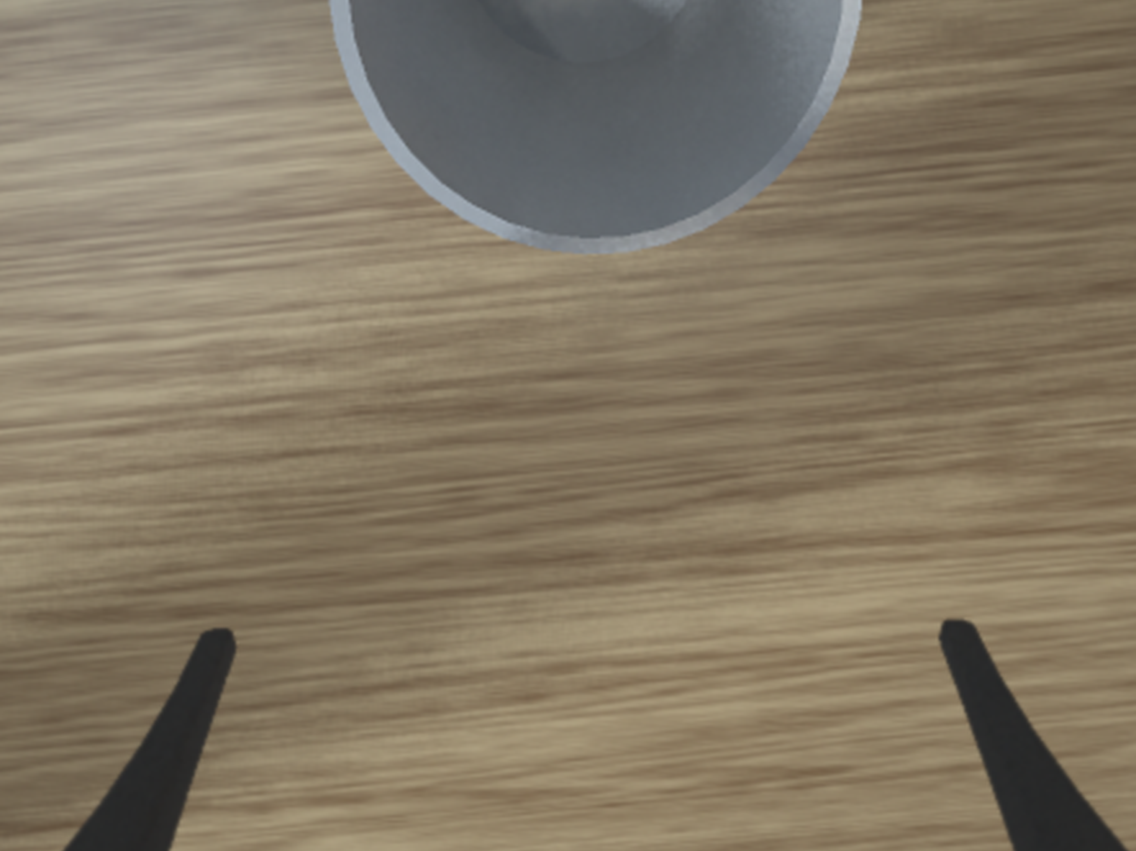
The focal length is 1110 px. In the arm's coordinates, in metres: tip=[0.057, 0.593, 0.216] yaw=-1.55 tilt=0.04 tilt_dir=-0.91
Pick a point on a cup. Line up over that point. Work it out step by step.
Cup: at (596, 14)
Spot straight below the gripper: (565, 225)
Offset right in the image ≈ 0.008 m
Offset up in the image ≈ 0.050 m
Image right, in the arm's axes = (cos(yaw), sin(yaw)) = (cos(-1.55), sin(-1.55)) = (0.021, -1.000)
Image up, in the arm's axes = (-sin(yaw), cos(yaw)) = (1.000, 0.021)
Move = offset right × image right + offset up × image up = 0.008 × (0.021, -1.000) + 0.050 × (1.000, 0.021) = (0.050, -0.007) m
Goal = tip + move = (0.057, 0.593) + (0.050, -0.007) = (0.107, 0.586) m
Distance to move = √(0.050² + (-0.007)²) = 0.050 m
Lined up to begin with (within 0.02 m)? 0.050 ≥ 0.02, so no
